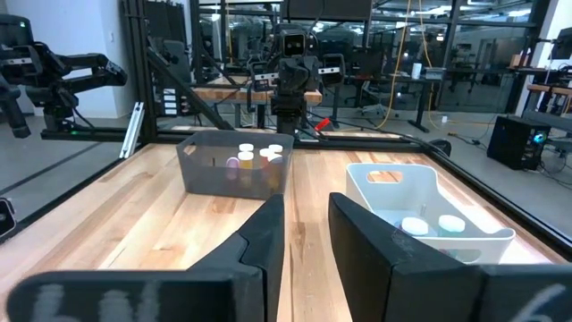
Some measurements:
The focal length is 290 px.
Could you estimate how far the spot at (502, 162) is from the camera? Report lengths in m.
3.08 m
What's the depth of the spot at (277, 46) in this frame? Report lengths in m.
0.62 m
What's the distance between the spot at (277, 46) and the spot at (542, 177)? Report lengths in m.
3.32 m
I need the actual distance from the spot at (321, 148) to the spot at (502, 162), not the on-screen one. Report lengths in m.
3.23 m
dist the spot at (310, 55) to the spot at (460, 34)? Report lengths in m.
4.93 m
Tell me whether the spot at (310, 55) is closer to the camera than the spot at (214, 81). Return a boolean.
true
